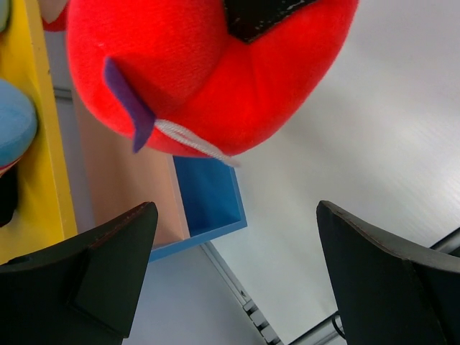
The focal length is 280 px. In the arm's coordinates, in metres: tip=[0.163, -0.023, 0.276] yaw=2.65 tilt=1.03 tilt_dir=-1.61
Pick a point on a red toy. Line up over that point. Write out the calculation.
Red toy: pixel (194, 72)
Going straight down, the gripper lands at: (357, 189)
Gap right in the image ≈ 0.017 m, ignoring height (the point only appears left of the landing spot because of the viewpoint)
Gap up in the image ≈ 0.055 m
Image right, in the arm's axes = (cos(yaw), sin(yaw)) = (cos(2.65), sin(2.65)) = (-0.882, 0.472)
Image up, in the arm's axes = (-sin(yaw), cos(yaw)) = (-0.472, -0.882)
Move = gap right · image right + gap up · image up = 0.017 · (-0.882, 0.472) + 0.055 · (-0.472, -0.882) = (-0.041, -0.040) m
New position = tip + move = (0.163, -0.023) + (-0.041, -0.040) = (0.122, -0.063) m
Length of the move = √((-0.041)² + (-0.040)²) = 0.057 m
Lined up before moving (within 0.02 m)? 0.057 ≥ 0.02, so no
